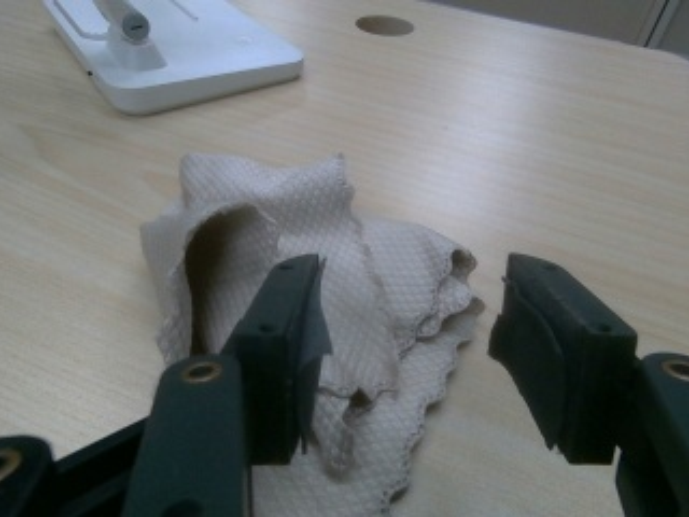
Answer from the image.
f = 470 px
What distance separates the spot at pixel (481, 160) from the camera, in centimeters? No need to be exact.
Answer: 25 centimeters or so.
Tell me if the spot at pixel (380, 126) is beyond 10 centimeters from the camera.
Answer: Yes
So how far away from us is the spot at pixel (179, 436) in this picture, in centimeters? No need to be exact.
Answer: Its depth is about 6 centimeters.
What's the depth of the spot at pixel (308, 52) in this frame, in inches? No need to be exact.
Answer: I'd say 13 inches.
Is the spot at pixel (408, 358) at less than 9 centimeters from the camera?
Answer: No
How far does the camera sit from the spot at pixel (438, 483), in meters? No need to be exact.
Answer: That's 0.13 meters.
